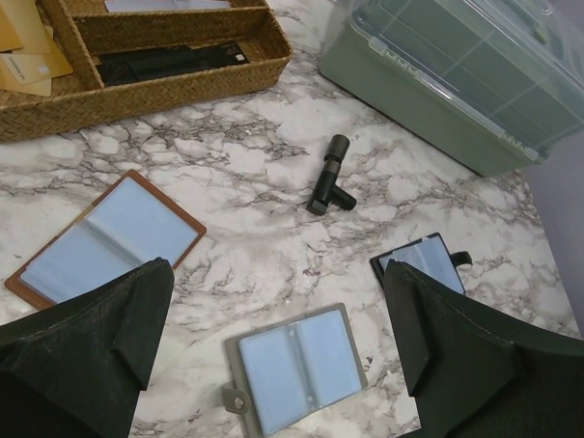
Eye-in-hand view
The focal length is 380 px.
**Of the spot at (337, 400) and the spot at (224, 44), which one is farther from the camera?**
It would be the spot at (224, 44).

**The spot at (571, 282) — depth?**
Depth: 744 millimetres.

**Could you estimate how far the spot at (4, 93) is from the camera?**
369 millimetres.

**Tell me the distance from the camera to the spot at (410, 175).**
624 millimetres.

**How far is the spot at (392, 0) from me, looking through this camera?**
466 millimetres.

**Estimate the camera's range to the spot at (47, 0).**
Its depth is about 386 millimetres.

